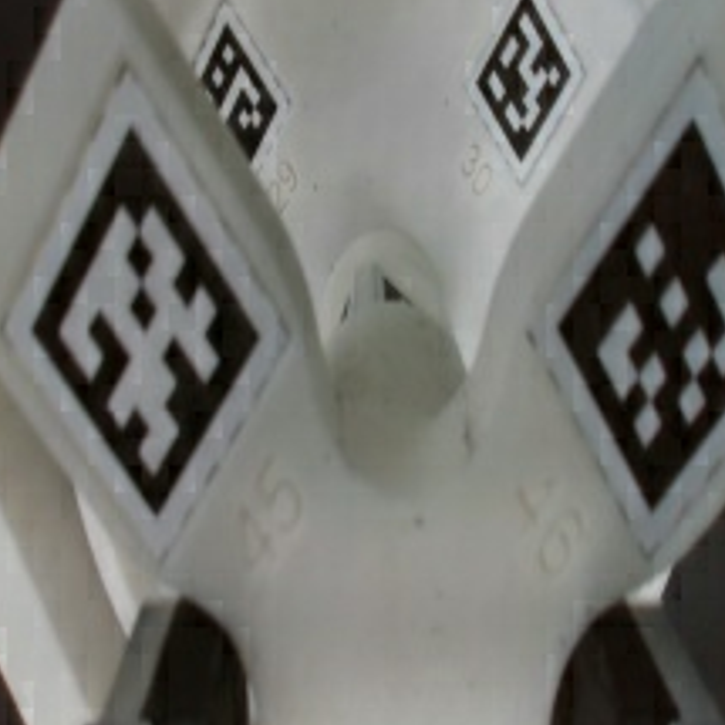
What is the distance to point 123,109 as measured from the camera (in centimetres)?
5.6

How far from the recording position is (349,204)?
166mm

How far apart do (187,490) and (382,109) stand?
0.11 metres

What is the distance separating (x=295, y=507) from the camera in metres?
0.07

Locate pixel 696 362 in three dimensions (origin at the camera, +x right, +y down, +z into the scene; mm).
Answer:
(39, 0, 62)

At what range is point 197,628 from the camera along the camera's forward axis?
7.3 cm

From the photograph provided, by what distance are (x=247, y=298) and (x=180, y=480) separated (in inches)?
0.64

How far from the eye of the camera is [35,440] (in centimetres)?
17.0

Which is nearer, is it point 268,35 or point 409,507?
point 409,507

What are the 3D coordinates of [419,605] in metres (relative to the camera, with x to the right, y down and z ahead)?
(0.008, 0.019, 0.072)

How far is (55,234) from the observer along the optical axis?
0.191 ft

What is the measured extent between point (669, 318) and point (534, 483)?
0.061 ft

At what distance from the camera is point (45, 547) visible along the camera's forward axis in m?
0.17

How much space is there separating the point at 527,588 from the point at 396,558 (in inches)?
0.70

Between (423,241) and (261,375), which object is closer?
(261,375)

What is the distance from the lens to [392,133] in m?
0.16

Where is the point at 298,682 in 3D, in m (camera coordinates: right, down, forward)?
(-0.009, 0.025, 0.075)

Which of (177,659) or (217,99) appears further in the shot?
(217,99)

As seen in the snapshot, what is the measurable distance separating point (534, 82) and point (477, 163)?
0.02m

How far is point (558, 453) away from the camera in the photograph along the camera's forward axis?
0.07 m
